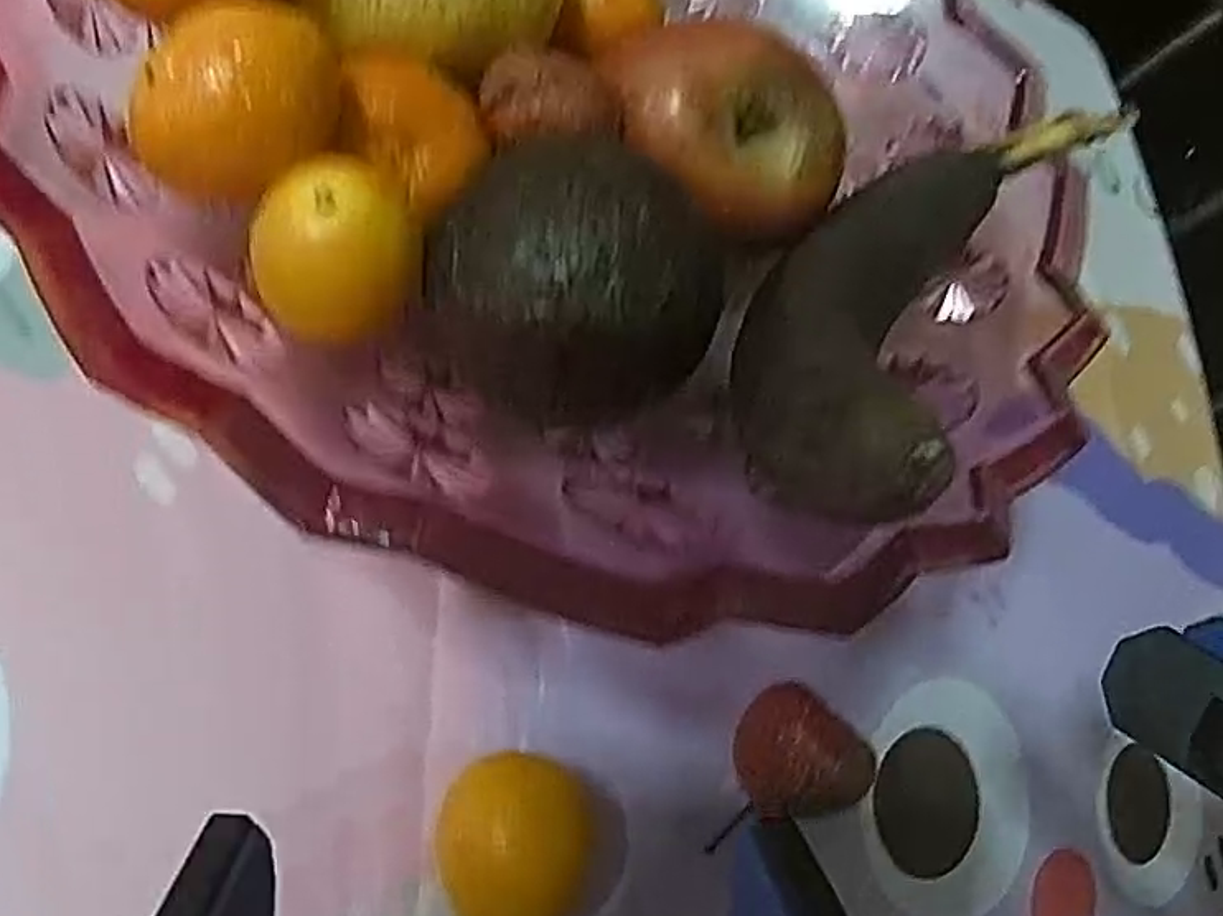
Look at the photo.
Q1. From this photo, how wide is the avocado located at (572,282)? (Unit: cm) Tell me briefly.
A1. Close to 5.1 centimeters.

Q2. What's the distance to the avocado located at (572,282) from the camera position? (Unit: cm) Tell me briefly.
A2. It's about 15.9 centimeters away.

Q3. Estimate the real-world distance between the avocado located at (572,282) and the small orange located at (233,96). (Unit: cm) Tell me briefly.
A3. About 6.8 centimeters.

